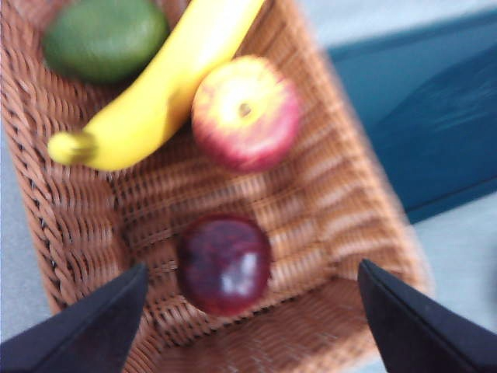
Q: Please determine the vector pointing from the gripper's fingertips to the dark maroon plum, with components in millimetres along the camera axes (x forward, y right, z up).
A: (69, -18, -4)
